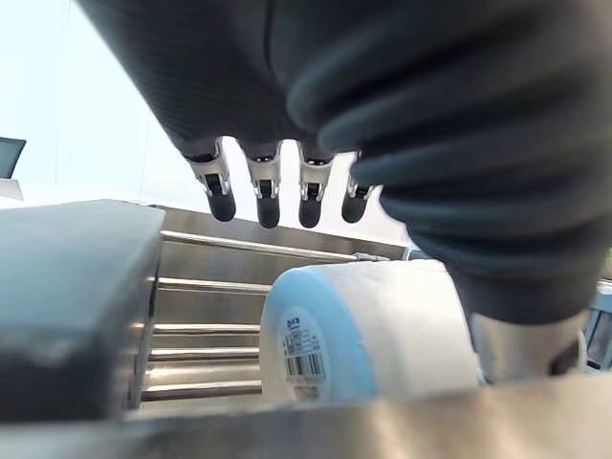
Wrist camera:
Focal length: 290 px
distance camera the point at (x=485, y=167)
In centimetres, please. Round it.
about 5 cm
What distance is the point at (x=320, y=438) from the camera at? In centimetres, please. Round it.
about 5 cm
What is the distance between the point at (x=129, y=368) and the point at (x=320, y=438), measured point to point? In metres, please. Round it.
about 0.08 m
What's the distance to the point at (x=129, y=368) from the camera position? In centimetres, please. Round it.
about 10 cm
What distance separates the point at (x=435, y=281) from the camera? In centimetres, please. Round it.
about 13 cm
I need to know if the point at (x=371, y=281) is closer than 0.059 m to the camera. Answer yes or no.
no
